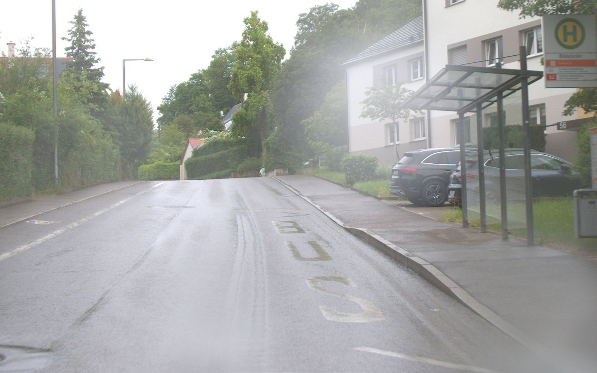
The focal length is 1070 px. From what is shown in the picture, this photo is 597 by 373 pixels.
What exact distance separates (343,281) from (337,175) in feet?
121

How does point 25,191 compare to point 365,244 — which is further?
point 25,191

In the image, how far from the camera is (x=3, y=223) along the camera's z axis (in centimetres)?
2352

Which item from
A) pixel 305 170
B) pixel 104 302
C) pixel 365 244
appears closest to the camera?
pixel 104 302

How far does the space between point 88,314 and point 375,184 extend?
27.0 metres

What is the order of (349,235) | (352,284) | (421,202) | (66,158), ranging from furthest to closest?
(66,158), (421,202), (349,235), (352,284)

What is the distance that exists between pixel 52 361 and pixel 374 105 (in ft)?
150

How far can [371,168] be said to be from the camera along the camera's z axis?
42903mm

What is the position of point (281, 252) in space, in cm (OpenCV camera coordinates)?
(-24, 114, 1749)

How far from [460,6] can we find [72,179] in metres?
16.6

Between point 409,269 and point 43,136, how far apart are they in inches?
874

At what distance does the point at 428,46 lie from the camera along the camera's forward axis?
4908cm

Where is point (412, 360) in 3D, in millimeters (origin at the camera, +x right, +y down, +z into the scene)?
(905, 1376, 8313)

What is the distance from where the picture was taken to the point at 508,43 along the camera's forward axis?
39.2 metres

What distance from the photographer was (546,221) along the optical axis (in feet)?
61.7

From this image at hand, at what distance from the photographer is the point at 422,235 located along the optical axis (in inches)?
745

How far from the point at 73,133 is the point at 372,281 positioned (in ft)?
96.3

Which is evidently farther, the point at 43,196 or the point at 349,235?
the point at 43,196

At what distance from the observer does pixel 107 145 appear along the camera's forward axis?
51.7 meters

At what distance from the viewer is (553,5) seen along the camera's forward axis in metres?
13.7

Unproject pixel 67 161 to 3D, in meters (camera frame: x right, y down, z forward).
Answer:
(-8.82, -0.81, 41.02)

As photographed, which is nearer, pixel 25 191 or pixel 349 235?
pixel 349 235

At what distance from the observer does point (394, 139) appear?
169ft
